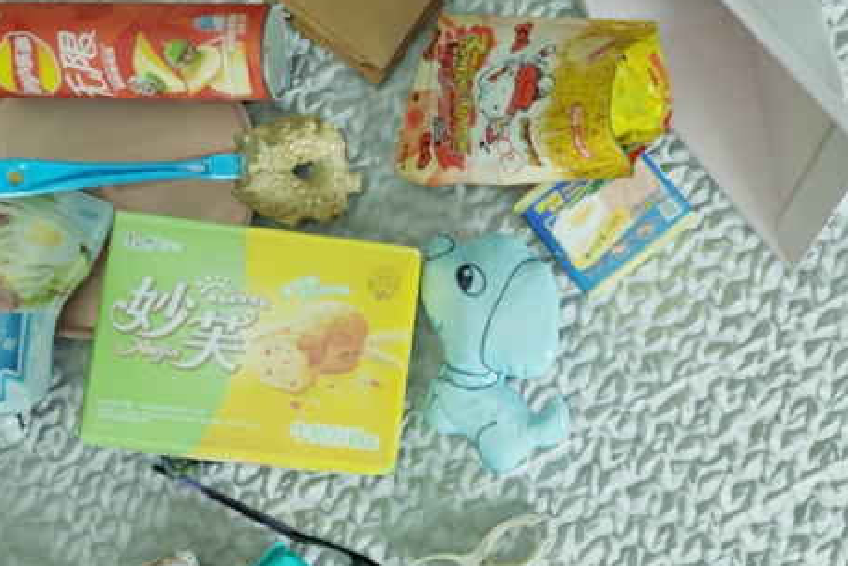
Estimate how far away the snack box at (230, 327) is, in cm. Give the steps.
Opposite edges: (96, 323), (410, 364)
Real span ~ 21.5 cm
Span in pixels = sqrt((410 - 96)**2 + (364 - 323)**2) = 317 px
Focal length ~ 1700 px
Depth = focal length * real span / span in pixels = 1700 * 21.5 / 317 = 115.3 cm
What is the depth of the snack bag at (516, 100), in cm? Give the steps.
Opposite edges: (408, 96), (672, 107)
Real span ~ 18.1 cm
Span in pixels = sqrt((672 - 408)**2 + (107 - 96)**2) = 264 px
Depth = focal length * real span / span in pixels = 1700 * 18.1 / 264 = 116.6 cm
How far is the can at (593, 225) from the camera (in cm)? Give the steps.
Opposite edges: (552, 255), (659, 167)
Real span ~ 9.7 cm
Span in pixels = sqrt((659 - 552)**2 + (255 - 167)**2) = 139 px
Depth = focal length * real span / span in pixels = 1700 * 9.7 / 139 = 118.6 cm
